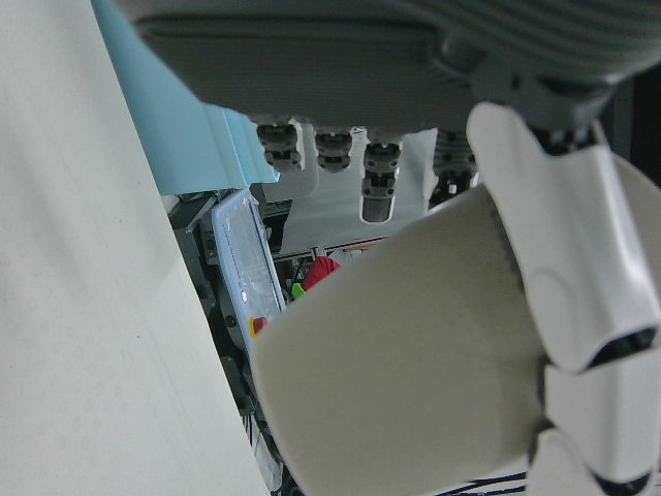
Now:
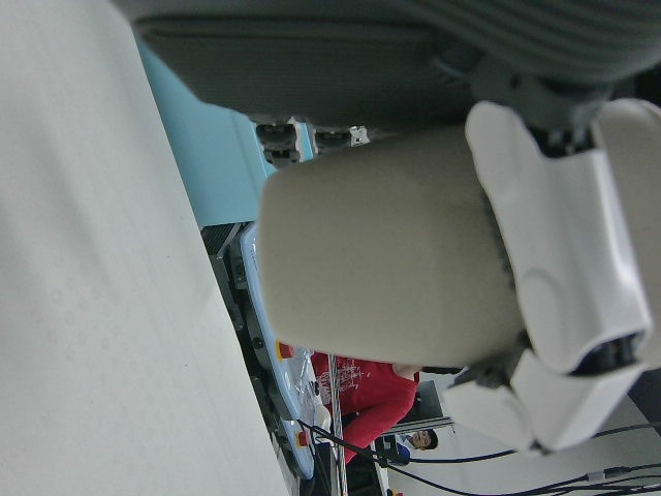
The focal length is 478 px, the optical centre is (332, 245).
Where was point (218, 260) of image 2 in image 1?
[187, 234]
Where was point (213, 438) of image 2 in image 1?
[170, 415]
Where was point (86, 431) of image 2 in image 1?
[2, 396]
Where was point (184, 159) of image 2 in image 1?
[143, 121]
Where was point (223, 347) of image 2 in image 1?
[186, 322]
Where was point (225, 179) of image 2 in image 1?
[188, 143]
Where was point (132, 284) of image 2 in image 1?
[72, 245]
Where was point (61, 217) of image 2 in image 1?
out of view
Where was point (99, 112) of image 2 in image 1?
[35, 57]
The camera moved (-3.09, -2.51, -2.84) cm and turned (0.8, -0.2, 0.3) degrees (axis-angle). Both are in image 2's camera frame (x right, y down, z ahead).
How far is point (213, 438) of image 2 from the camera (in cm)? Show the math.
Match in image 1: (170, 415)
Lens distortion: small
Without the rotation = (170, 415) rotated by (-0.8, 0.2, -0.3) degrees = (172, 423)
Disparity in x = 172 − 213 = -41 px
Pixels from centre = 172 − 332 = -160 px
Depth = (focal length × move right − pixels from centre × move ahead) ÷ disparity = (478 × (-3.09) − (-160) × (-2.84)) ÷ (-41) = (-1477.02 − 454.4) ÷ (-41) = -1931.42 ÷ (-41) = 47.1 cm
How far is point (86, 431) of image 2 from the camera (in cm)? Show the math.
Match in image 1: (2, 396)
Lens distortion: small
Without the rotation = (2, 396) rotated by (-0.8, 0.2, -0.3) degrees = (4, 405)
Disparity in x = 4 − 86 = -82 px
Pixels from centre = 4 − 332 = -328 px
Depth = (focal length × move right − pixels from centre × move ahead) ÷ disparity = (478 × (-3.09) − (-328) × (-2.84)) ÷ (-82) = (-1477.02 − 931.52) ÷ (-82) = -2408.54 ÷ (-82) = 29.4 cm
